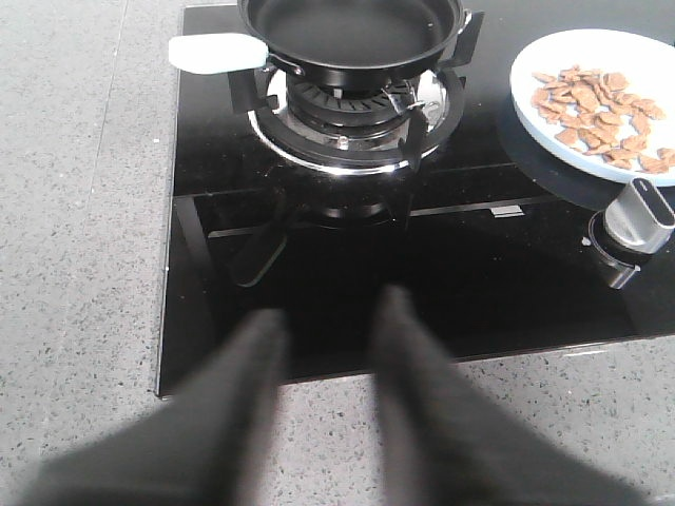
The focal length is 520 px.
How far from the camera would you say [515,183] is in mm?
393

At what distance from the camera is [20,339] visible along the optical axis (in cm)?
31.2

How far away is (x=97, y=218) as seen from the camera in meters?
0.37

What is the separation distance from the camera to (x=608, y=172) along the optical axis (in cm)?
38.0

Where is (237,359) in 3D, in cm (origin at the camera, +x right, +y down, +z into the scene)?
(-1.9, 2.5, 9.8)

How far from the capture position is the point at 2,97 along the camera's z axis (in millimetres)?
447

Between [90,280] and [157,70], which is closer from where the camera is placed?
[90,280]

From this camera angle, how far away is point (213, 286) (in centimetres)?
33.3

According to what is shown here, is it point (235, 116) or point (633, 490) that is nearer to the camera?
point (633, 490)

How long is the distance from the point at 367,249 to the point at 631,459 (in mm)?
190

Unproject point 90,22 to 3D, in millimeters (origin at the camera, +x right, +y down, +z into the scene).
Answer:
(-248, -207, 521)

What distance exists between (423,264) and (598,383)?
12.3 centimetres

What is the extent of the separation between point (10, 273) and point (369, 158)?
0.26 m

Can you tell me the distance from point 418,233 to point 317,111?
121 mm

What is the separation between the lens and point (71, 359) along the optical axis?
0.30m

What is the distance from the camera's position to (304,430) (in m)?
0.28

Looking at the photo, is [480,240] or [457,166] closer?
[480,240]

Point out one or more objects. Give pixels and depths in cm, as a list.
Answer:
- pale handle [216,54]: 29.3 cm
- pale blue plate [548,58]: 47.3 cm
- meat [598,105]: 44.3 cm
- empty black frying pan [353,32]: 38.4 cm
